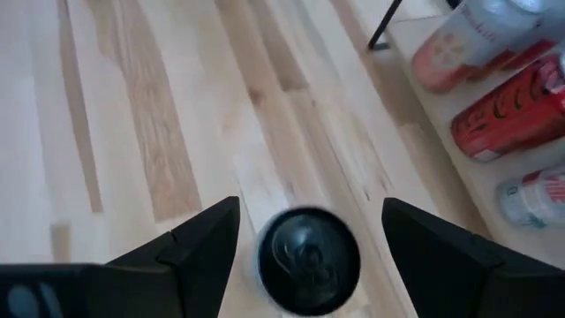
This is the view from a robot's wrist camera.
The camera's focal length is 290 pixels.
**Question:** What distance separates the spot at (526, 179) from the camera, in cm? Just the number.
**Answer:** 29.0

**Question:** Distance of the can at (308, 260) from the lens, in cm? Just the number.
**Answer:** 14.6

**Question:** What distance is the spot at (18, 90) from the camera at, in cm? Just the number.
**Answer:** 30.7

